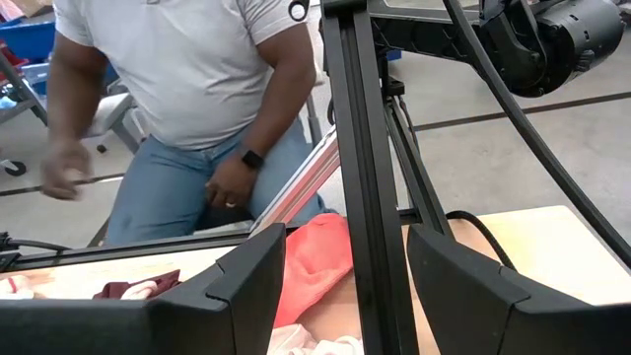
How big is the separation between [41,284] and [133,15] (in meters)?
0.495

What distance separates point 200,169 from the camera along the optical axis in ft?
2.637

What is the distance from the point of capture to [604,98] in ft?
5.982

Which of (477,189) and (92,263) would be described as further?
(477,189)

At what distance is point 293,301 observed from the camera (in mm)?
240

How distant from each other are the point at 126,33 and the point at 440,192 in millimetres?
1291

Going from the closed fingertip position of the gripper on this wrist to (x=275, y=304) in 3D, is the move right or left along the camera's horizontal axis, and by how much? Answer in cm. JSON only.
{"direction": "left", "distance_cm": 2.2}

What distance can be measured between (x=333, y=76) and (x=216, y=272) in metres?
0.097

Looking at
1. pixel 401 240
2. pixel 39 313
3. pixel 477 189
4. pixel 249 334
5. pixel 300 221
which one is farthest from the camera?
pixel 477 189

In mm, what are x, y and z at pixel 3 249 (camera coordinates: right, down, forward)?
(-339, 75, 341)

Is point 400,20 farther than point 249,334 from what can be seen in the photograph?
Yes

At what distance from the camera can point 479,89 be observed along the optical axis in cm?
212.4

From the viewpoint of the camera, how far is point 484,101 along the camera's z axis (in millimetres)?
2003

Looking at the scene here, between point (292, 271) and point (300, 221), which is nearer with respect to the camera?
point (292, 271)

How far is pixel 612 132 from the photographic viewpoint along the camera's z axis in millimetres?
1577

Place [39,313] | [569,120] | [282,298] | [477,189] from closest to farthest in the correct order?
[39,313], [282,298], [477,189], [569,120]

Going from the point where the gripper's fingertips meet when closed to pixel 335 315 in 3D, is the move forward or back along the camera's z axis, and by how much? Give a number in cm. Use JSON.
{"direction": "forward", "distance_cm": 11.7}

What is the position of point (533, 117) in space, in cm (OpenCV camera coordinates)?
(121.5, -35.2, 178.4)

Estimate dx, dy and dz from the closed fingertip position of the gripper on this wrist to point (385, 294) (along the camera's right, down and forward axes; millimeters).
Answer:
(14, 22, 5)

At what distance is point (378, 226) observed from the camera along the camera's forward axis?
119mm

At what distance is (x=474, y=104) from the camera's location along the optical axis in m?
1.990

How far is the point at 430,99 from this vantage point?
2.136m

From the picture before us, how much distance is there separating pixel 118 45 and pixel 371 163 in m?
0.681

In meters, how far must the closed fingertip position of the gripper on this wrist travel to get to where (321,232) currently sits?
0.159

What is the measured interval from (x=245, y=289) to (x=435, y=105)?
7.200 feet

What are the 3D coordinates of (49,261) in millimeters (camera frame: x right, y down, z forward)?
(-270, 82, 318)

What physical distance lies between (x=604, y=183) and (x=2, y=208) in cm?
330.6
